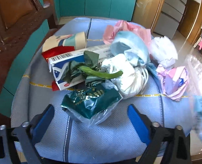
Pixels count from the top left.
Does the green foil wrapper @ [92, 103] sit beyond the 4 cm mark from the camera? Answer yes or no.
Yes.

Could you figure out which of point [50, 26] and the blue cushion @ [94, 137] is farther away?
Point [50, 26].

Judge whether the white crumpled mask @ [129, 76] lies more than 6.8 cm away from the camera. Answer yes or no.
Yes.

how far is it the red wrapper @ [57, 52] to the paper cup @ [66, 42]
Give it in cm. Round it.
3 cm.

